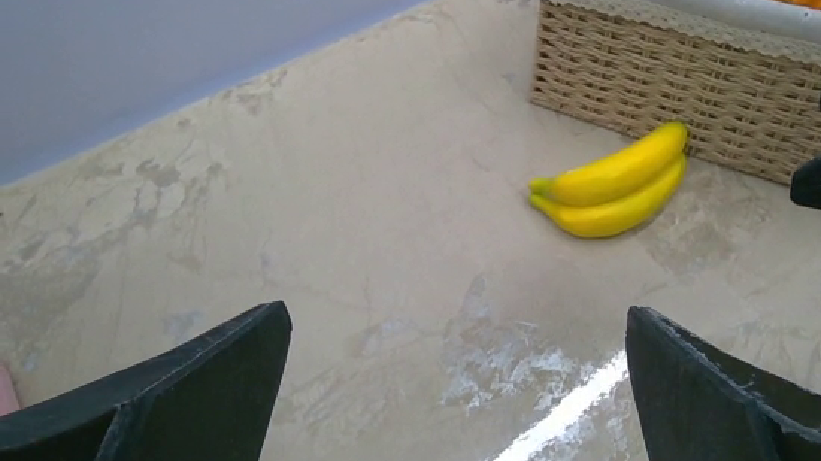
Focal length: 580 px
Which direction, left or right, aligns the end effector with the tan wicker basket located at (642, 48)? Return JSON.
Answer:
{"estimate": "right"}
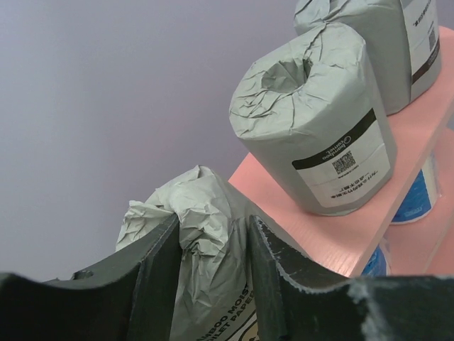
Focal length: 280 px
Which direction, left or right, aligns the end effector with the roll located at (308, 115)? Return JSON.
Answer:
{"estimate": "right"}
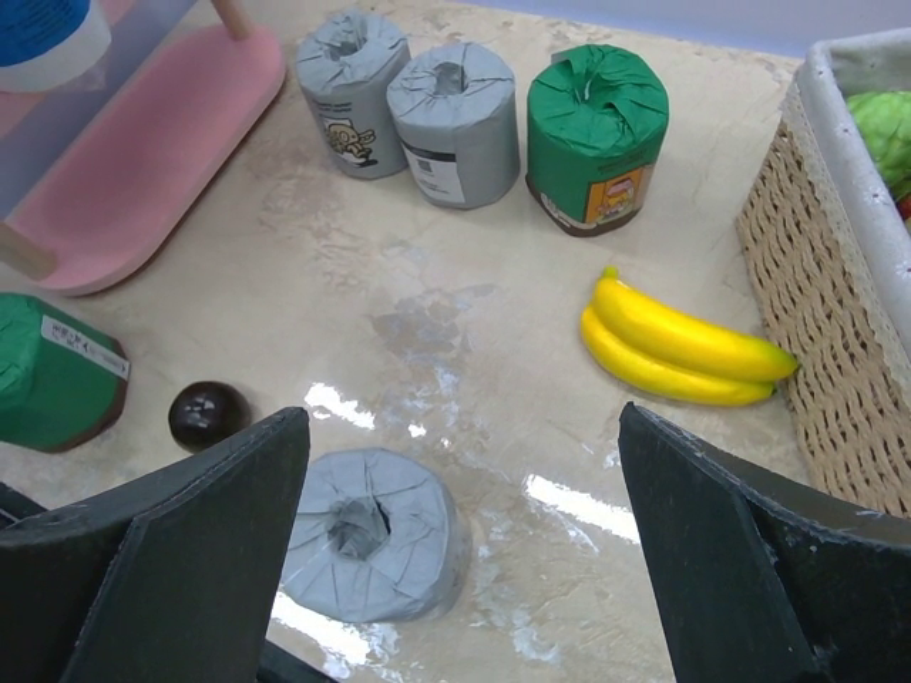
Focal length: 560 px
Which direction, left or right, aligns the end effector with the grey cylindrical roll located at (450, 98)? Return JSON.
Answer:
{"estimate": "left"}
